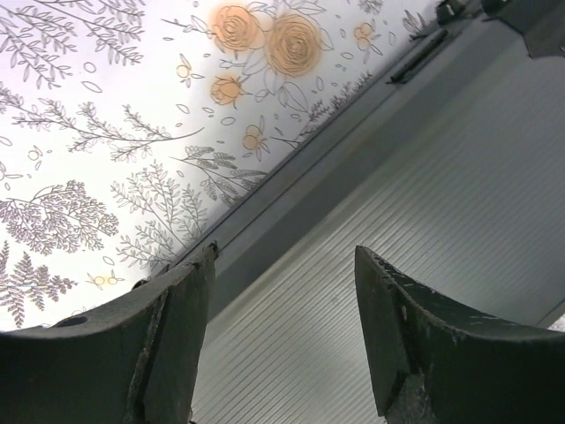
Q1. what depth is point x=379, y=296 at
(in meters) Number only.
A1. 0.109

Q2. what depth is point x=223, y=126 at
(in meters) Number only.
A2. 0.242

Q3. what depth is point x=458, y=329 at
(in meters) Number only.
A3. 0.064

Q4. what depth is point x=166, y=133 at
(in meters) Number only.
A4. 0.235

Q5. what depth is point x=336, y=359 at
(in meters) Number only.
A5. 0.206

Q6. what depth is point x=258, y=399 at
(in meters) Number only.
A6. 0.201

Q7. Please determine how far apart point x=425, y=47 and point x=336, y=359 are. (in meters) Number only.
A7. 0.194

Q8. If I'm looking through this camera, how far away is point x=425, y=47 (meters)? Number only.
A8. 0.204

